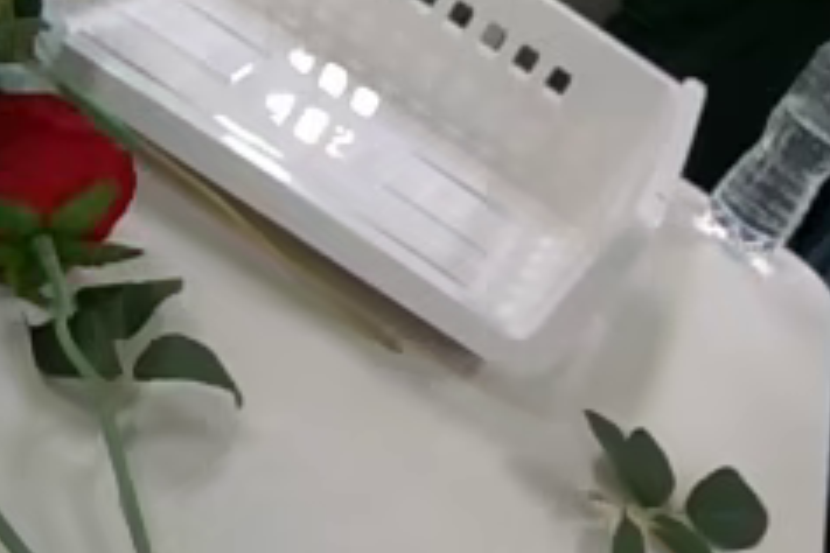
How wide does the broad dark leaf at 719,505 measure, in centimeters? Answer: Roughly 4.4 cm.
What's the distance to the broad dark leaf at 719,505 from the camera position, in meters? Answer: Roughly 0.722 m.
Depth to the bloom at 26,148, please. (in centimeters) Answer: Roughly 54.1 cm.
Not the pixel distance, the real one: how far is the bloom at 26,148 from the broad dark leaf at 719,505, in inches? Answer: Roughly 15.1 in.
